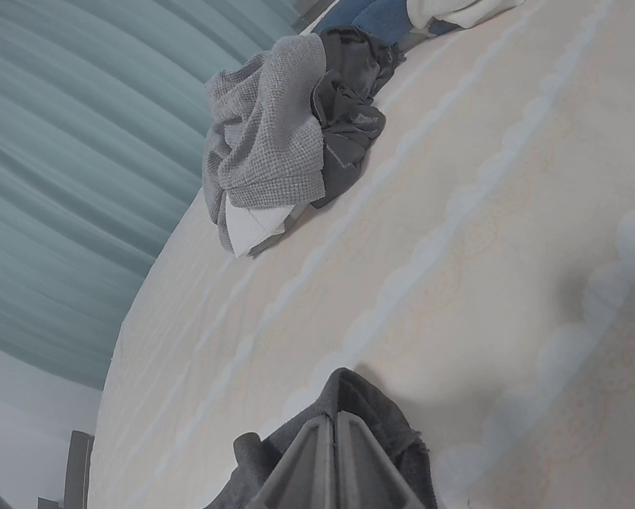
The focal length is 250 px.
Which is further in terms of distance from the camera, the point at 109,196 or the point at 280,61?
the point at 109,196

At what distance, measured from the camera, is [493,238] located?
0.099 metres

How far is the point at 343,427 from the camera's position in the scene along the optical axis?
72mm

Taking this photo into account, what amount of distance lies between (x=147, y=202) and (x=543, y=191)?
5.321 ft

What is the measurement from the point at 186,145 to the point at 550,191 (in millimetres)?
1493

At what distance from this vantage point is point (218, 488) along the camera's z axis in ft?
0.423

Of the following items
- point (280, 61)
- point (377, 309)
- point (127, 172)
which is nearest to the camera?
point (377, 309)

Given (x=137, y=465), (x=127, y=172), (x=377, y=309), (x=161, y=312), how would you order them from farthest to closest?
(x=127, y=172) → (x=161, y=312) → (x=137, y=465) → (x=377, y=309)

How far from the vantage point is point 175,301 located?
437mm

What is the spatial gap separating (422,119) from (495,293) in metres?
0.155

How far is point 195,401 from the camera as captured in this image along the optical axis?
0.207m

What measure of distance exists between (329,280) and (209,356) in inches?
6.19

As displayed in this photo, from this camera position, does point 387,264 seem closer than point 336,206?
Yes

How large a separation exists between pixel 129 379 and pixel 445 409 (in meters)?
0.706

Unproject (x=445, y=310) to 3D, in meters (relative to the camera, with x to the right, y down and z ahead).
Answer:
(0.055, 0.023, 0.099)

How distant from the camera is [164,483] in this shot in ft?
0.587

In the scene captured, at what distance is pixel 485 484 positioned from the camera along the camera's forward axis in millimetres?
53

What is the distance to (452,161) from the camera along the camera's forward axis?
13.9 cm

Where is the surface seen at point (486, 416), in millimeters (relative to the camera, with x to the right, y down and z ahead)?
(59, 54, 66)

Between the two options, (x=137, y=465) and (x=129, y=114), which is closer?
(x=137, y=465)

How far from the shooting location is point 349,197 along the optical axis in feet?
0.638

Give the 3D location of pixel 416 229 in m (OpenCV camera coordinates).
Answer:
(0.053, -0.014, 0.133)

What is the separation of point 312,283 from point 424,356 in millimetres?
93
